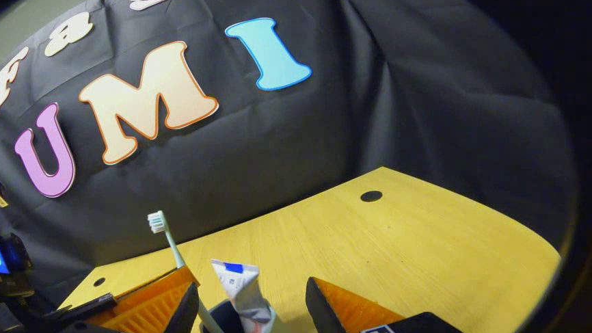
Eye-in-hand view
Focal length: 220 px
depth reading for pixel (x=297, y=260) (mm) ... 353
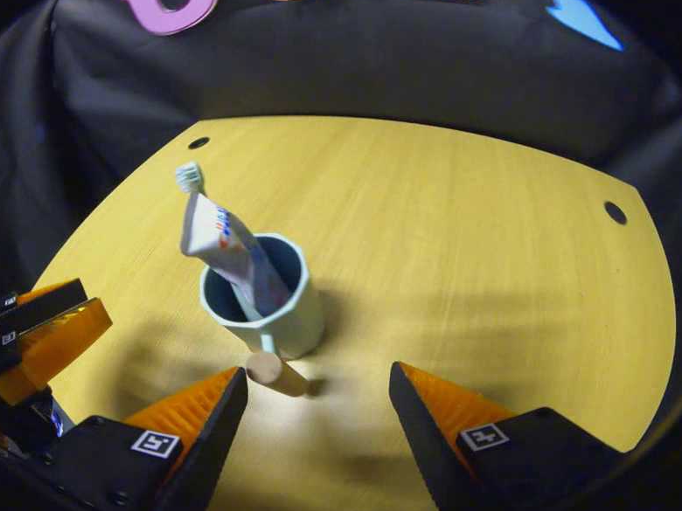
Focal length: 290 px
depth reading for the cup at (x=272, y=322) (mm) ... 157
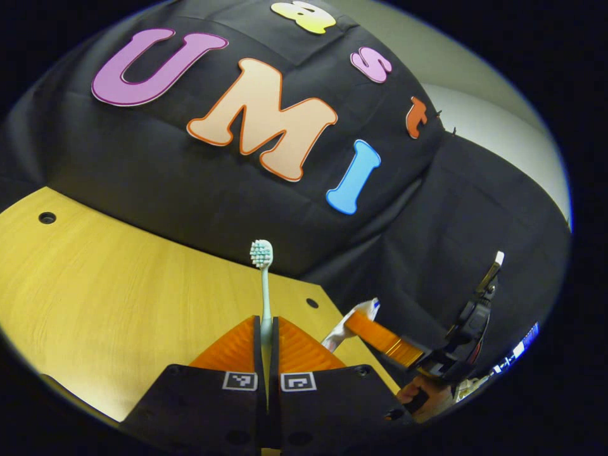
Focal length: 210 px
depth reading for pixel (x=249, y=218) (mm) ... 571
